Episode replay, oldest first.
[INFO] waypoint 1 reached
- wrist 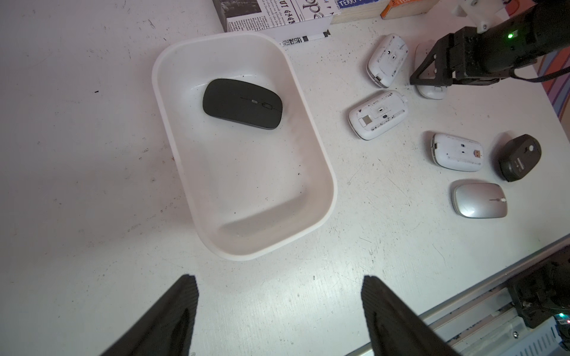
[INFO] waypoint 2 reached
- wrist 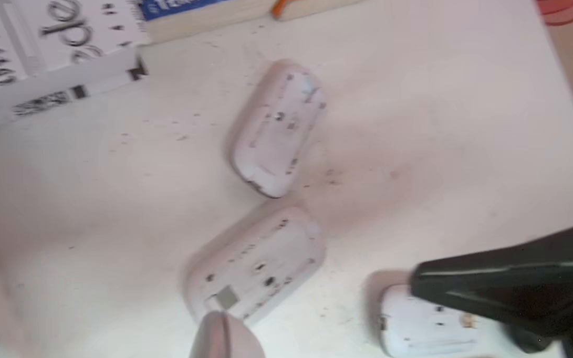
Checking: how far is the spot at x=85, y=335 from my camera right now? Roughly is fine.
about 206 mm
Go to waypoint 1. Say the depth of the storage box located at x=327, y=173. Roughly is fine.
about 250 mm
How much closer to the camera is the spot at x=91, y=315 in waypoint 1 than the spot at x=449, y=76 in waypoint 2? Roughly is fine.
200 mm
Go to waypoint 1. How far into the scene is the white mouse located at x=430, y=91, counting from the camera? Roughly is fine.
about 372 mm
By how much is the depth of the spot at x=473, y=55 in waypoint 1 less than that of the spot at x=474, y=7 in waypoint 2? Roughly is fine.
177 mm
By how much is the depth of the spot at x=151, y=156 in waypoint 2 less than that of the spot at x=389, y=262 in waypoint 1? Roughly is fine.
45 mm
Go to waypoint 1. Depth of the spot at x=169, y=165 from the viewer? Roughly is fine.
about 262 mm
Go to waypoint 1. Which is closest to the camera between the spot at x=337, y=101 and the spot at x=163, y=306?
the spot at x=163, y=306
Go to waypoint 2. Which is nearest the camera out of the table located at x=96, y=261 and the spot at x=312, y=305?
the table located at x=96, y=261
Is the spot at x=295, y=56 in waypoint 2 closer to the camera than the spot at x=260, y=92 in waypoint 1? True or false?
false
